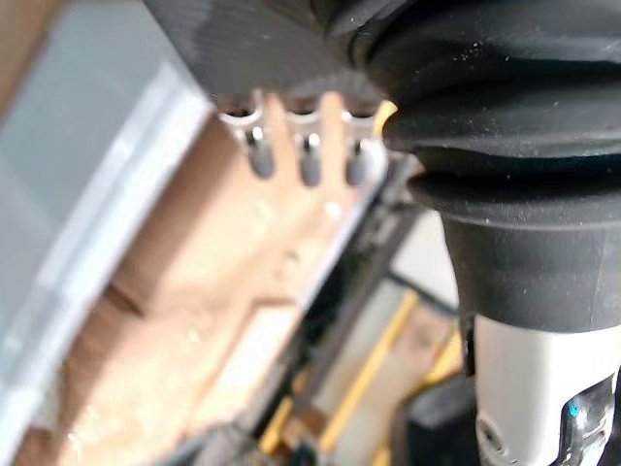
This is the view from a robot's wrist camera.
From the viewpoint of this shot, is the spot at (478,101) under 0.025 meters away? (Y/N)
N.
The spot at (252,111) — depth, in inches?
It's about 4.7 inches away.
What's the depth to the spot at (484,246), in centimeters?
About 6.0 centimeters.
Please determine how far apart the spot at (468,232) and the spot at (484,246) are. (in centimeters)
I get 0.4 centimeters.
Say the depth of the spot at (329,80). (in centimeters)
Somewhere near 9.3 centimeters.
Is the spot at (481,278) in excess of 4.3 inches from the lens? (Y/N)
N.
